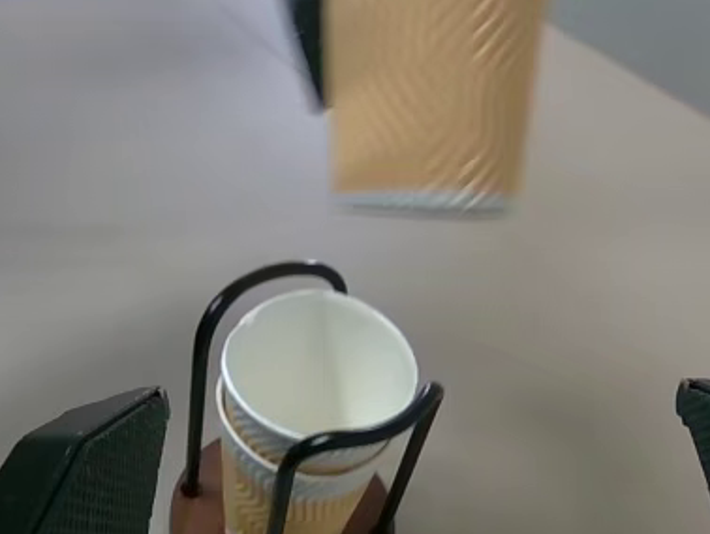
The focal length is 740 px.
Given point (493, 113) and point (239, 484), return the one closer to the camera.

point (493, 113)

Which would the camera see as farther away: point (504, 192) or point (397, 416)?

point (397, 416)

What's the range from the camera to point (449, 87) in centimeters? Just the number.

19.7

